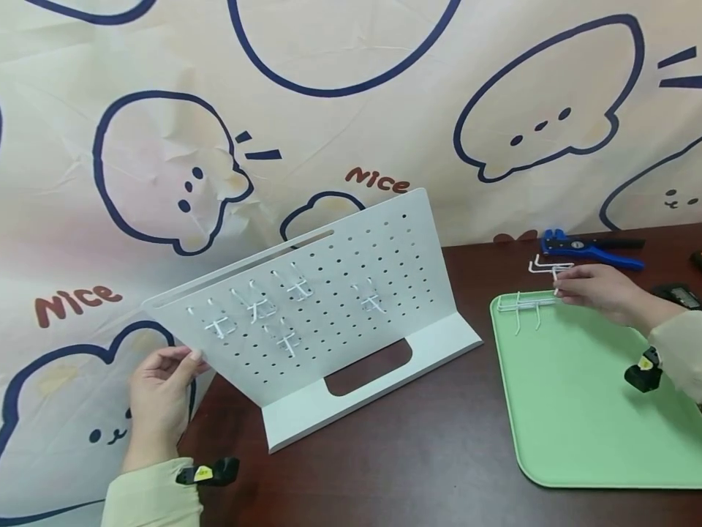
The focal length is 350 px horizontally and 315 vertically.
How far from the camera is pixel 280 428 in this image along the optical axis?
523 mm

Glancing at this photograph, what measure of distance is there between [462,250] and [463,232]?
2.00 inches

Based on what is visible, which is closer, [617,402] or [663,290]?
[617,402]

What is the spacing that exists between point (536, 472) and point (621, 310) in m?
0.23

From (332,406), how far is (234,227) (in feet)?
1.32

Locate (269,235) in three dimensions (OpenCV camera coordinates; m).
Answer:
(-0.160, -0.063, 0.736)

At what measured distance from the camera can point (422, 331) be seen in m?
0.57

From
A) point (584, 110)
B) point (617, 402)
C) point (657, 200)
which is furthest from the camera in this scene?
point (657, 200)

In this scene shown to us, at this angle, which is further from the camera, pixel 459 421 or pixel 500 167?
pixel 500 167

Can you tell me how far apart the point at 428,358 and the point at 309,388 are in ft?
0.64

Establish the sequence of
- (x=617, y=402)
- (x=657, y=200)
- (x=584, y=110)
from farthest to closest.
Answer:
(x=657, y=200) > (x=584, y=110) > (x=617, y=402)

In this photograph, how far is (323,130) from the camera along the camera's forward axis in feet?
1.70

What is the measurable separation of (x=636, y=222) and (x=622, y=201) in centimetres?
7.0

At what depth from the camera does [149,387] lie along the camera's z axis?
1.394 ft

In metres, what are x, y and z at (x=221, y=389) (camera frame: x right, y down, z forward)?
(-0.213, 0.234, 0.621)

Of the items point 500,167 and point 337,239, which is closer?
point 337,239

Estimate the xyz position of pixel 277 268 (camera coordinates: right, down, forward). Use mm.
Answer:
(-86, 7, 437)

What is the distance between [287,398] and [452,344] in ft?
0.89

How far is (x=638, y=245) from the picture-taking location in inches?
22.31

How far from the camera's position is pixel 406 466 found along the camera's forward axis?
438mm

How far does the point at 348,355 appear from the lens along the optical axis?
56.2 centimetres

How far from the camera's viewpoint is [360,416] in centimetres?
50.5

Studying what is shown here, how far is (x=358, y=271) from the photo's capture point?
1.568 feet
